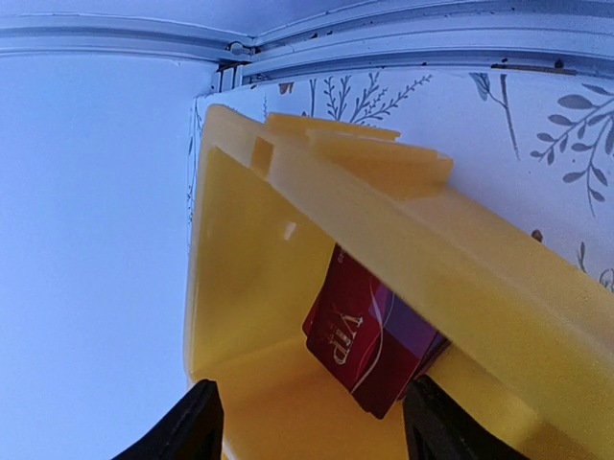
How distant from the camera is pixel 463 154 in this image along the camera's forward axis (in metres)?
0.106

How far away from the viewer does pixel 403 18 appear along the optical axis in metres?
0.168

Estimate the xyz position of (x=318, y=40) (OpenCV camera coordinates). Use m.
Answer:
(0.008, -0.144, 0.223)

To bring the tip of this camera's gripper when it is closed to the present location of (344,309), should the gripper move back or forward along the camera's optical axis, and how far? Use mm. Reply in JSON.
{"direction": "forward", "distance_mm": 41}

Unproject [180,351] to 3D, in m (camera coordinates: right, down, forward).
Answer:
(-0.167, 0.161, 0.386)

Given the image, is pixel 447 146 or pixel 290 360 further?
pixel 290 360

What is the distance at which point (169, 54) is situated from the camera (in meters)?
0.264

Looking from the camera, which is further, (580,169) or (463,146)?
(463,146)

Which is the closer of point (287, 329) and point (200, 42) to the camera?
point (287, 329)

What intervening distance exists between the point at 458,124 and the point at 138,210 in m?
0.308

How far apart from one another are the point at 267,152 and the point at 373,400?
114 mm

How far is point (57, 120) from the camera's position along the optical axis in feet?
0.752

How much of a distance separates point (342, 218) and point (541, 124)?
0.082 m

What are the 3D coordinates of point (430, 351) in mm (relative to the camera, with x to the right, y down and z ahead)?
(44, 44, 107)

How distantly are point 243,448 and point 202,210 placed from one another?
9.0 cm

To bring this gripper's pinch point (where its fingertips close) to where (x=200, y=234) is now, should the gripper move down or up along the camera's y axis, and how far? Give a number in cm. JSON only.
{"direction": "up", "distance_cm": 5.1}

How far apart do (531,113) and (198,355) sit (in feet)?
0.501

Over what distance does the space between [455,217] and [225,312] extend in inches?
3.45

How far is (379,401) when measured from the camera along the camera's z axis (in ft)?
0.405

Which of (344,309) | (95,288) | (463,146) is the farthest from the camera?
(95,288)

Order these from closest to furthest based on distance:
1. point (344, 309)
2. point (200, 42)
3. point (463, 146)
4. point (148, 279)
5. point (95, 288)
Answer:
point (463, 146) < point (344, 309) < point (200, 42) < point (95, 288) < point (148, 279)

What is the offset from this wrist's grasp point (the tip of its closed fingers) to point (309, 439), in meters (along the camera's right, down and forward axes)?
(-0.001, 0.032, 0.019)

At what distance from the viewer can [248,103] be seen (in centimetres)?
21.9

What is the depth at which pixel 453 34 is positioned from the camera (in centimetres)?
11.9

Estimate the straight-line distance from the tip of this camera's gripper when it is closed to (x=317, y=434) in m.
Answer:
0.038

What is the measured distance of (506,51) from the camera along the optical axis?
0.105 m

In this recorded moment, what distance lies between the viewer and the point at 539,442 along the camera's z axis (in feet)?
0.269
